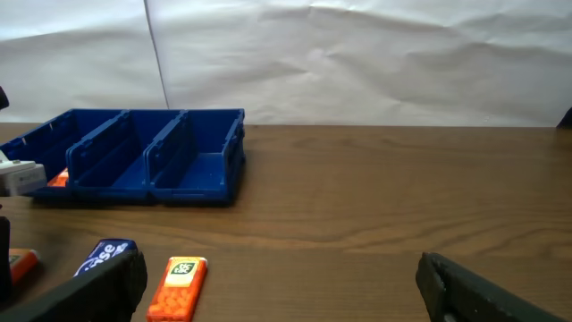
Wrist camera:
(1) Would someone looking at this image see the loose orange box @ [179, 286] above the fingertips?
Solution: no
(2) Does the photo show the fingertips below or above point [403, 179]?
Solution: below
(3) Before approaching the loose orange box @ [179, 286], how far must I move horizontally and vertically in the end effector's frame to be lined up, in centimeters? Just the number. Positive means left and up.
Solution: (9.7, -14.8)
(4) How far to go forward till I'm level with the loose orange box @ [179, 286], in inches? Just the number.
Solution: 4.1
